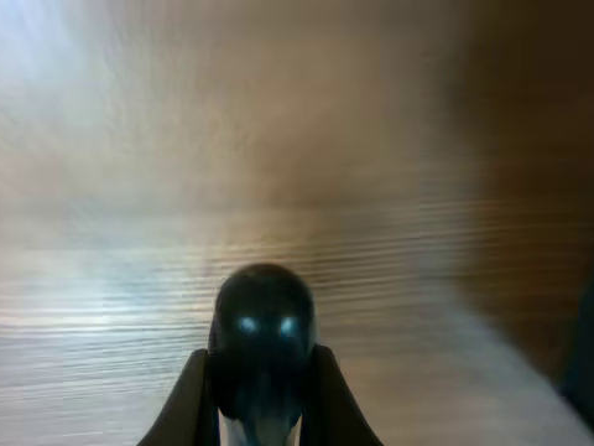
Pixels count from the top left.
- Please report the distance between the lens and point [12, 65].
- 103 mm
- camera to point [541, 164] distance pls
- 134 mm
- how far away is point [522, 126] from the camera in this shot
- 128 mm
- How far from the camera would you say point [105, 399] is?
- 160 mm
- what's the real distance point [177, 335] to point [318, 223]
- 69 mm
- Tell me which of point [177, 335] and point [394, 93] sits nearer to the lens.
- Point [394, 93]
